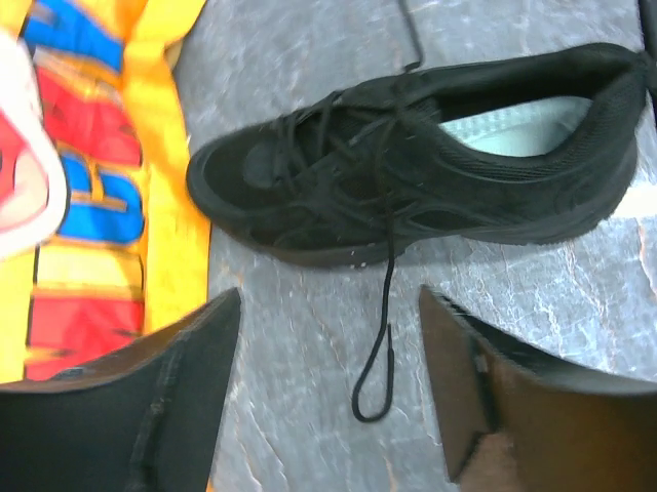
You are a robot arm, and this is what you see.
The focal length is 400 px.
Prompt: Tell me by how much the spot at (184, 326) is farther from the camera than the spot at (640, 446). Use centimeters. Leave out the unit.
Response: 6.0

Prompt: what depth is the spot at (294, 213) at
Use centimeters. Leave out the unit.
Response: 24.8

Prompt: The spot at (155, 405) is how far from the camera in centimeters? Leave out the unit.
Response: 7.6

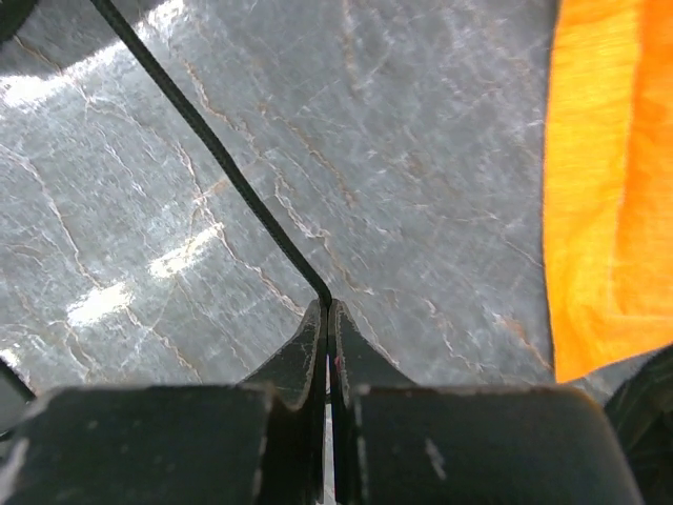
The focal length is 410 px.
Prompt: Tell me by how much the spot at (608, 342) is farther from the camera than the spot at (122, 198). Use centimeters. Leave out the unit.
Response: 7.5

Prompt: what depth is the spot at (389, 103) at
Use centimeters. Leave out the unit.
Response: 22.8

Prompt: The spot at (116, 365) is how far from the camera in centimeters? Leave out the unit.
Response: 23.5

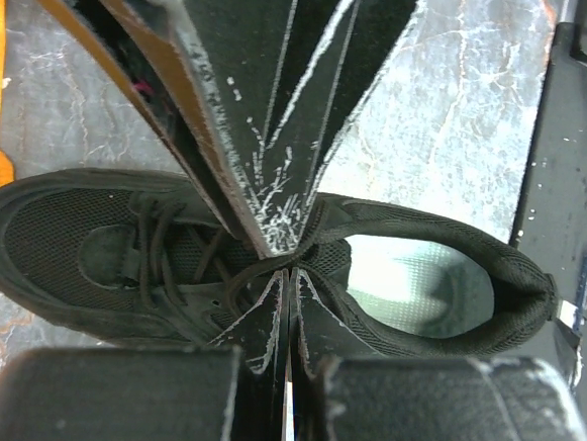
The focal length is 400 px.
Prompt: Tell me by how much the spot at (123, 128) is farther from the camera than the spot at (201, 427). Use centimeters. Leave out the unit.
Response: 22.0

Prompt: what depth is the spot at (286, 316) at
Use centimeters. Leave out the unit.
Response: 10.1

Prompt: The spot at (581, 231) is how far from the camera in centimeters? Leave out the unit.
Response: 29.7

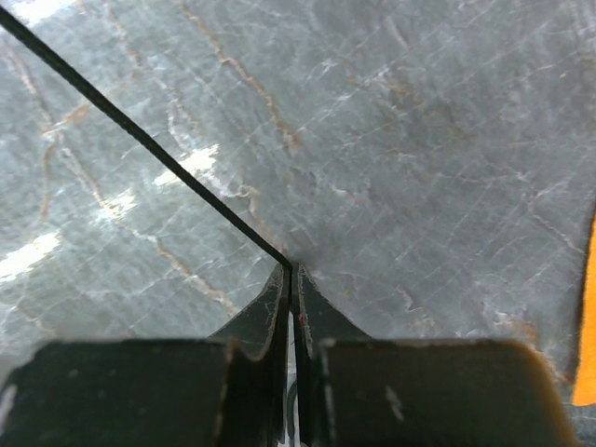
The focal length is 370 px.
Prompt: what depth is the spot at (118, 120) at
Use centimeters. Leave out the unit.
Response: 12.5

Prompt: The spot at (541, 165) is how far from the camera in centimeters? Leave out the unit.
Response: 14.2

